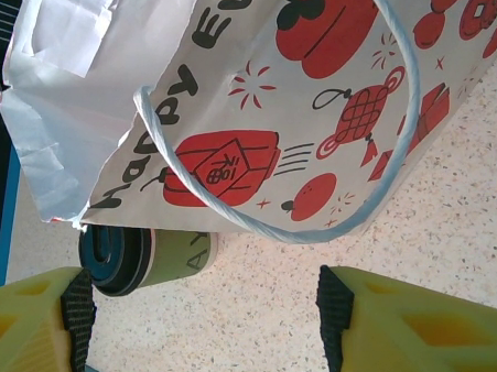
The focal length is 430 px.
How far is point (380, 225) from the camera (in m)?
0.33
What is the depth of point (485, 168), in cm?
29.0
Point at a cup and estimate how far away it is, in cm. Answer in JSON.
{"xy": [123, 259], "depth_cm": 35.5}
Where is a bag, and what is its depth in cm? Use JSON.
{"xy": [285, 91], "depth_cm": 19.2}
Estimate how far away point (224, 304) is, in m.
0.42
